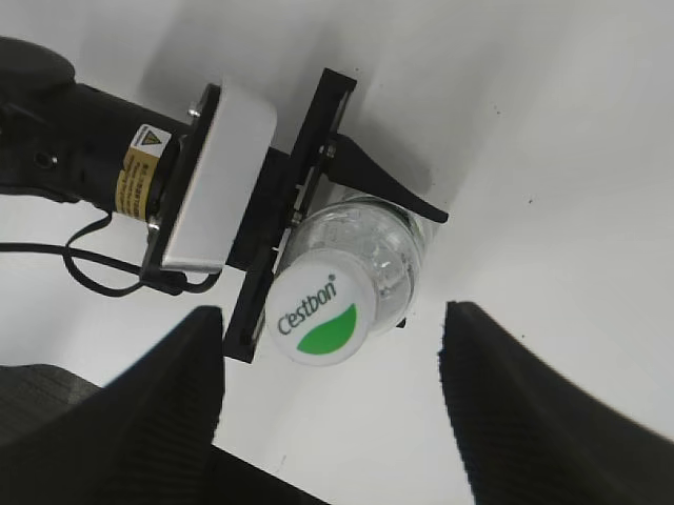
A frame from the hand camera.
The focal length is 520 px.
### How wide must the gripper open to fit around the white cap, in millimetres? Answer in a sentence.
The true width of the white cap is 31 mm.

### Let me know the depth of the bottle. Answer in millimetres. Answer in a sentence.
In camera coordinates, the bottle has a depth of 148 mm.

